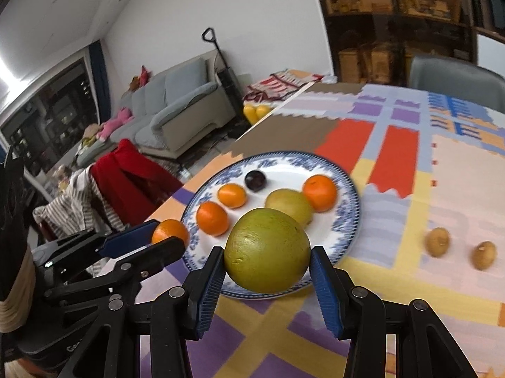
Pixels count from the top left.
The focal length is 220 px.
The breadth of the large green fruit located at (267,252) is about 4.3 centimetres.
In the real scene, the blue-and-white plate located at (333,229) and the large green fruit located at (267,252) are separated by 12.9 centimetres, point to point.
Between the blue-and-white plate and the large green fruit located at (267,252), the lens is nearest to the large green fruit.
